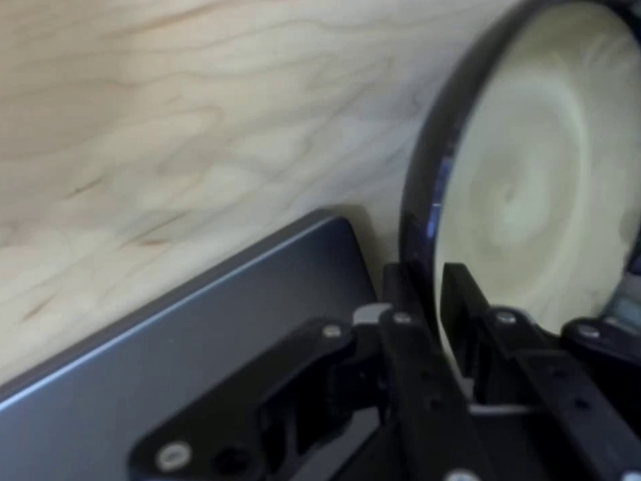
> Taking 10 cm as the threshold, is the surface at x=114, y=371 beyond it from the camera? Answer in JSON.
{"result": true}
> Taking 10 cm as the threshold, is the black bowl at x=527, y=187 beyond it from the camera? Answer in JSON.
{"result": true}
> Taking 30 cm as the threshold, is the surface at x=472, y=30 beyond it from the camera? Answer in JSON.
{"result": false}
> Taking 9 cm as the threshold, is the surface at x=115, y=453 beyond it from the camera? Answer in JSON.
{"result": true}
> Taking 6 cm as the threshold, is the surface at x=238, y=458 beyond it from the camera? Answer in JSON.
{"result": true}
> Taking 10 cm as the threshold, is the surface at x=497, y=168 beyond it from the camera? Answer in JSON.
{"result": true}
